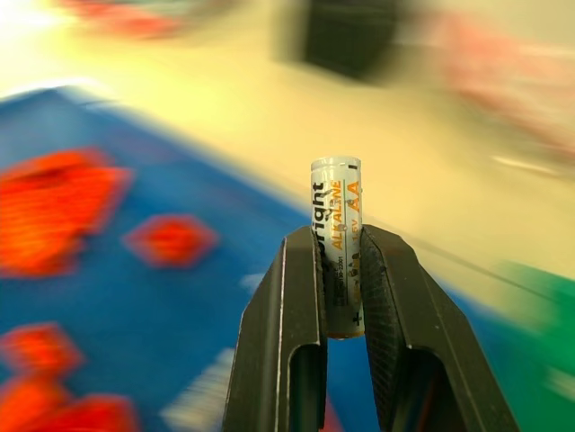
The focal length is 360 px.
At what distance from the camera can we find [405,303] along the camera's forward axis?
63 millimetres

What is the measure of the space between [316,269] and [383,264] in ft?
0.04

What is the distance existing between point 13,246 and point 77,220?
37 millimetres

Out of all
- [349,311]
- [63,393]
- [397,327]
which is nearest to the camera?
[397,327]

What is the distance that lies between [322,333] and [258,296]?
0.051 ft

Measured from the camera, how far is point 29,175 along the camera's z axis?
0.24 metres

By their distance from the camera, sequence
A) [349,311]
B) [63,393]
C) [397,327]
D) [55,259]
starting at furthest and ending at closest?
[55,259]
[63,393]
[349,311]
[397,327]

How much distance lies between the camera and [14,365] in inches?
6.45

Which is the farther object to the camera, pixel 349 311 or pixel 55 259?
pixel 55 259

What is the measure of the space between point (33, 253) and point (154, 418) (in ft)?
0.41

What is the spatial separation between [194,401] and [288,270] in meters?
0.12

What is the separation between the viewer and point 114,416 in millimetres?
154

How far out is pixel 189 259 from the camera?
21.2 centimetres

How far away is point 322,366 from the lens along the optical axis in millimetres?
59

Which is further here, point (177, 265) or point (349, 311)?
point (177, 265)

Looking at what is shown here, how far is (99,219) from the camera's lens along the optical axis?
0.23 m

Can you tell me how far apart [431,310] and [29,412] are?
0.581 feet

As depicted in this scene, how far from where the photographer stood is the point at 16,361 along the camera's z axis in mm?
165

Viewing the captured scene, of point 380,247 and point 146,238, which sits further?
point 146,238

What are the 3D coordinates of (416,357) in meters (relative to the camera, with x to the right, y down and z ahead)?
(0.022, 0.023, 0.058)

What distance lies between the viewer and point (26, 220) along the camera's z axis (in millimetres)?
221

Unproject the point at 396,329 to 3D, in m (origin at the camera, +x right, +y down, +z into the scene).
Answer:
(0.019, 0.019, 0.060)

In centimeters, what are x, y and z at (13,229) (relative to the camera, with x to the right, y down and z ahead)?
(-16.7, 0.8, 21.5)
